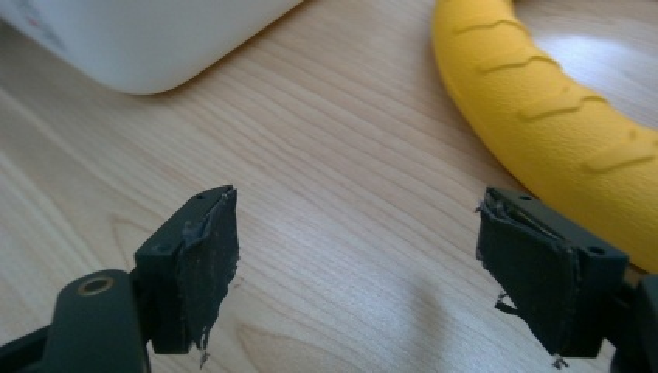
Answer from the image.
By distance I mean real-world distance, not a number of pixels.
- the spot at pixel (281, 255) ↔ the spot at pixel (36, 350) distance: 3.3 inches.
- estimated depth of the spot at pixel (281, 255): 5.3 inches.
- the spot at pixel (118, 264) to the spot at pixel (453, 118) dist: 6.5 inches.
